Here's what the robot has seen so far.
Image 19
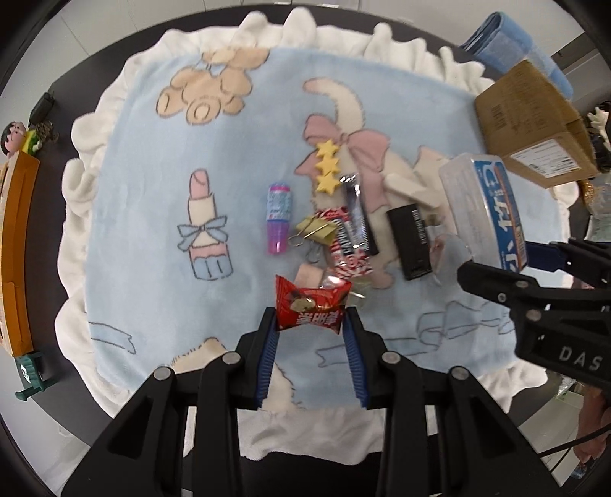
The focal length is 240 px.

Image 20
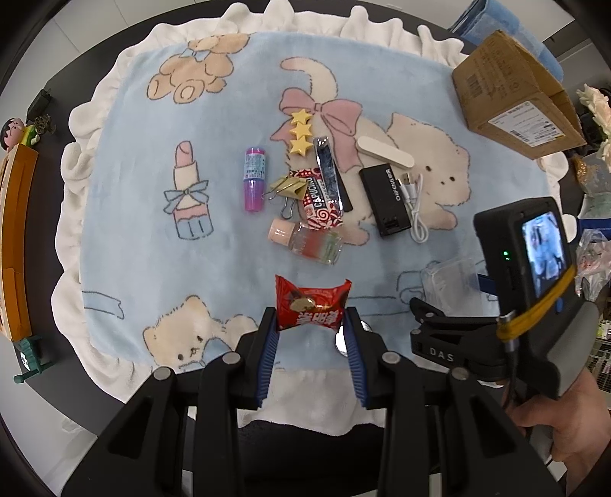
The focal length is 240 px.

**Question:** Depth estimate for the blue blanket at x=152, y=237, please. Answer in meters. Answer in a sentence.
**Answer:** The blue blanket at x=152, y=237 appears at a camera distance of 0.169 m.

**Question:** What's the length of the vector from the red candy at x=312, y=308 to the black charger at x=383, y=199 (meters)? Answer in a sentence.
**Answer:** A straight line from the red candy at x=312, y=308 to the black charger at x=383, y=199 would be 0.129 m long.

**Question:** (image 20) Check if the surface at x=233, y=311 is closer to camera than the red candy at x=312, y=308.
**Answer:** No.

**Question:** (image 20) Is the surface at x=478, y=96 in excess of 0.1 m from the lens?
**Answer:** Yes.

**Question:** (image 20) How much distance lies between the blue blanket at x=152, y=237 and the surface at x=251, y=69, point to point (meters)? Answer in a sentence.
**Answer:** From the blue blanket at x=152, y=237 to the surface at x=251, y=69 it is 0.191 m.

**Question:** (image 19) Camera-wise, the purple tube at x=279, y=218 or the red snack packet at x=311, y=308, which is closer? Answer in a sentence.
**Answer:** Checking the purple tube at x=279, y=218 against the red snack packet at x=311, y=308, the one with less depth is the red snack packet.

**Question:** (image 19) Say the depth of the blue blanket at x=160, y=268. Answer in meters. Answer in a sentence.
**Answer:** The z-distance from the camera to the blue blanket at x=160, y=268 is 0.159 m.

